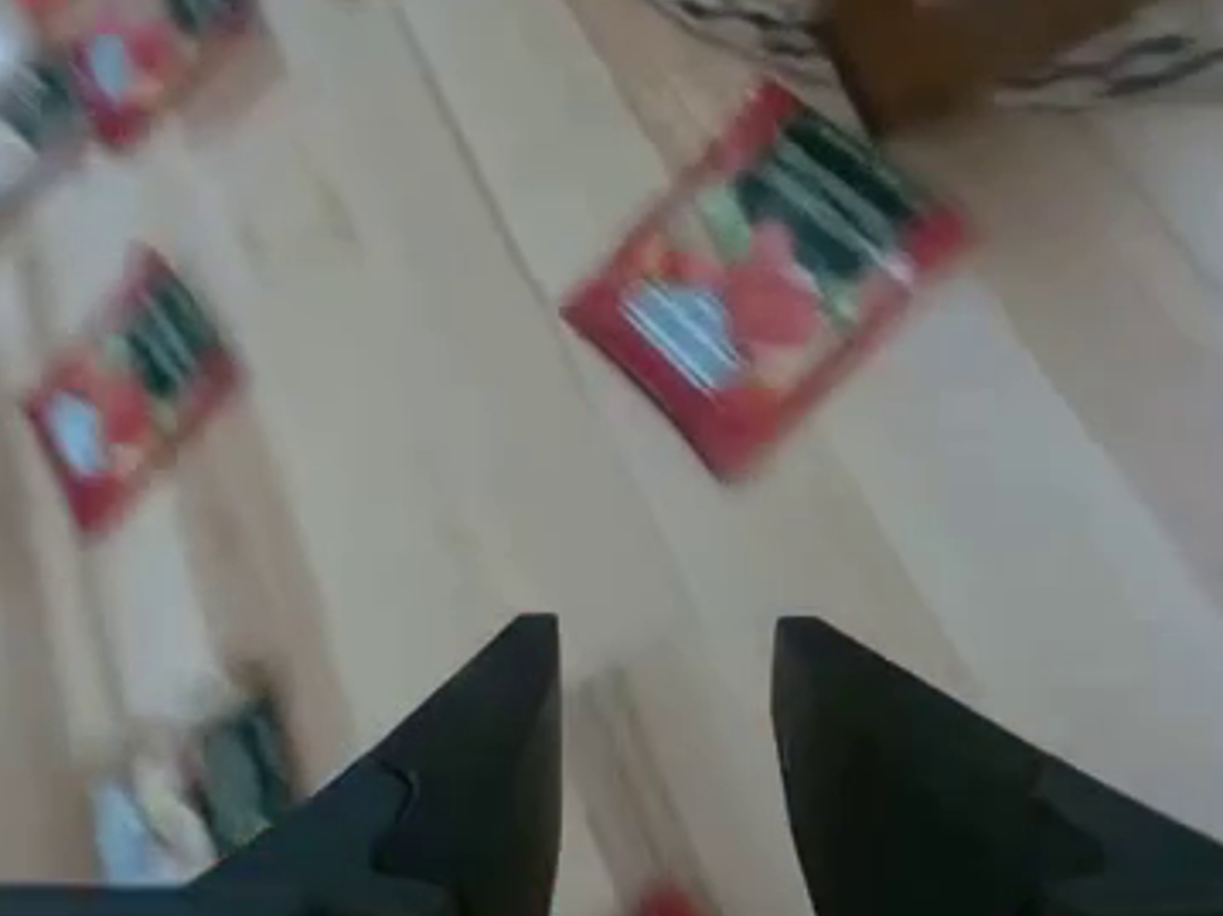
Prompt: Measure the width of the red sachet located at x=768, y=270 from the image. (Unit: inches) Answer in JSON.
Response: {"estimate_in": 2.9}

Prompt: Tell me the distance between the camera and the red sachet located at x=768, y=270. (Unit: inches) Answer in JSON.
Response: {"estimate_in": 9.9}

